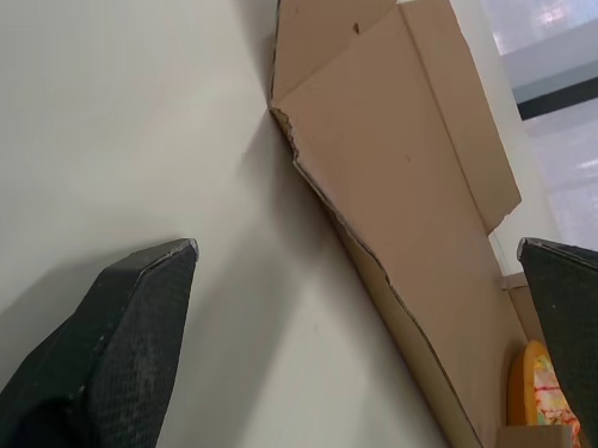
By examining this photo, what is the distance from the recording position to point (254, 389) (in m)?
0.112

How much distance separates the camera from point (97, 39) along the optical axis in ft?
0.318

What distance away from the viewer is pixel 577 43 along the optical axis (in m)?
0.799

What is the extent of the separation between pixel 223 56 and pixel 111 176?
0.053m

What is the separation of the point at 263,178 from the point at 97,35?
5.4cm

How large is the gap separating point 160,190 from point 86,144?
18 millimetres

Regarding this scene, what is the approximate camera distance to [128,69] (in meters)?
0.102

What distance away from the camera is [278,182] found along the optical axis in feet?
0.451

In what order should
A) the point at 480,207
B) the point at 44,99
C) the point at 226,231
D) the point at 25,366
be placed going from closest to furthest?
the point at 25,366 → the point at 44,99 → the point at 226,231 → the point at 480,207

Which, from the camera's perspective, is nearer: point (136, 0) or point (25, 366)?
point (25, 366)

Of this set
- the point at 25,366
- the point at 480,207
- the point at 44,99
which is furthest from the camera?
the point at 480,207

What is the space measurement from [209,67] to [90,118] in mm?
41

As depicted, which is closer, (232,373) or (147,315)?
(147,315)

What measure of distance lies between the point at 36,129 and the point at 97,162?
0.47 inches

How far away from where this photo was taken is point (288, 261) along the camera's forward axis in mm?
133

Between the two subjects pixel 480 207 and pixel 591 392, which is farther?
pixel 480 207

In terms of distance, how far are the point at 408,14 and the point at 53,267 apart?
25.1 cm

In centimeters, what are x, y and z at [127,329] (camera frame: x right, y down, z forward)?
(-2.4, 1.5, 6.7)

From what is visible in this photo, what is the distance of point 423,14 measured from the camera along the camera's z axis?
10.99 inches

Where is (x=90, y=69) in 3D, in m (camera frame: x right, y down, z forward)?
(-0.041, -0.031, 0.094)

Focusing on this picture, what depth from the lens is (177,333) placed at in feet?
0.287

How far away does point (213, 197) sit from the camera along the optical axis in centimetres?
11.4

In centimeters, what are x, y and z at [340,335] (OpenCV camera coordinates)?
(1.3, 3.5, 14.8)
